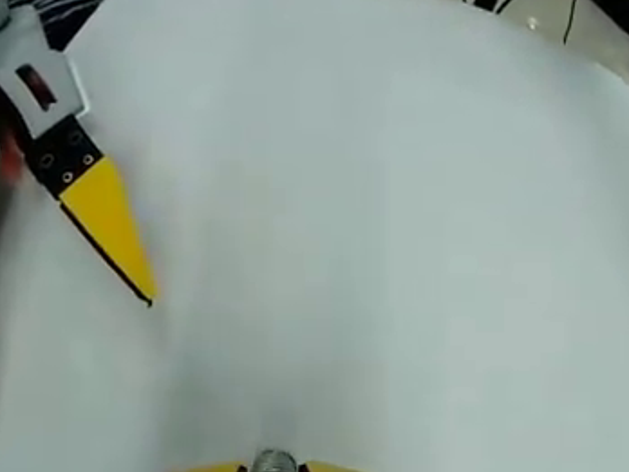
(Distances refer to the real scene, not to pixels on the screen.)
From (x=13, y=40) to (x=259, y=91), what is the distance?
140 millimetres

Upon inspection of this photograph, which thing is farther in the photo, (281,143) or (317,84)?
(317,84)

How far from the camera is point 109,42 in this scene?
0.234 m

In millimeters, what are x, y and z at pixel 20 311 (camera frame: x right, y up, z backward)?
(-137, -31, -139)

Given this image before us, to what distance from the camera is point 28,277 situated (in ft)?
0.483

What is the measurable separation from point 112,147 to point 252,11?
159 millimetres

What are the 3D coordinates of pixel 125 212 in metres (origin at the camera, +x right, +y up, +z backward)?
(-0.060, 0.009, -0.113)

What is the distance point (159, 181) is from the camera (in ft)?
0.585

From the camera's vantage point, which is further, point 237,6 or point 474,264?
point 237,6

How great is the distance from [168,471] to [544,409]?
17.3 centimetres

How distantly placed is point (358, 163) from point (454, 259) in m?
0.067

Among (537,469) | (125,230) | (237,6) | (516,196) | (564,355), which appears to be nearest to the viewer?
(125,230)

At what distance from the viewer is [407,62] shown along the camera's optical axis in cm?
24.6

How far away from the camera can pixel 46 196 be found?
0.554 feet

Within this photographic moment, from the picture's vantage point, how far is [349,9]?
0.274 m

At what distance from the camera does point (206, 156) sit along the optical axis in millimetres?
188

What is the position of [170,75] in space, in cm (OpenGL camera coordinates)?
(-8.6, 10.6, -21.7)

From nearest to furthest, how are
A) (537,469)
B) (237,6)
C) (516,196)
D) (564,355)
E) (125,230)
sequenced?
1. (125,230)
2. (537,469)
3. (564,355)
4. (516,196)
5. (237,6)

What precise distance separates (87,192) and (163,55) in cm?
16.5

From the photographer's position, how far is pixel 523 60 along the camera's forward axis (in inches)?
11.13

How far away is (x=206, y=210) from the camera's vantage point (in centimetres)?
17.3

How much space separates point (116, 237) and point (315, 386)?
0.093 m

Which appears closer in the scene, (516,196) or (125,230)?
(125,230)
